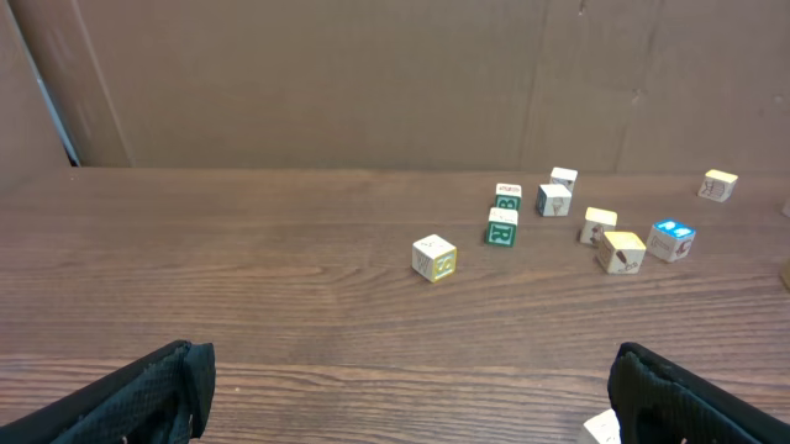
On the horizontal interval spanning the centers of the green-faced cube seen at (503, 217) and the blue-faced cube seen at (670, 238), which end, right or left, is the green-faced cube seen at (503, 217) at? Answer: left
If the arm picks up objects in order from the right of the image to the left, which does it grab first, the blue-faced cube seen at (670, 238) or the green-faced cube seen at (503, 217)? Answer: the blue-faced cube
